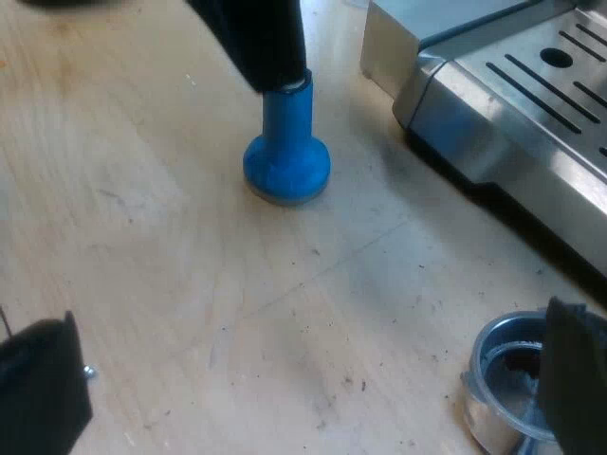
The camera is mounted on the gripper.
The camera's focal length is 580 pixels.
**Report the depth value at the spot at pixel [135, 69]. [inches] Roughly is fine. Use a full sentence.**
Relative to the camera, the spot at pixel [135, 69] sits at a depth of 16 in.

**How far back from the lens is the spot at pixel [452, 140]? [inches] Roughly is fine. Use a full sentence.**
From where the picture was taken, the spot at pixel [452, 140] is about 13 in away.

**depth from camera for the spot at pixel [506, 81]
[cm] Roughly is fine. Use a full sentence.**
From the viewpoint of this photo, the spot at pixel [506, 81] is 32 cm away.

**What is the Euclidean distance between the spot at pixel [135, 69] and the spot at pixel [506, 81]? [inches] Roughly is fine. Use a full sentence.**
In the real scene, the spot at pixel [135, 69] and the spot at pixel [506, 81] are separated by 9 in, point to point.

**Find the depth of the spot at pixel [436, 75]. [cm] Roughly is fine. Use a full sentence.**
The range from the camera to the spot at pixel [436, 75] is 33 cm.

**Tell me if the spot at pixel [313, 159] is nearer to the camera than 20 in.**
Yes.

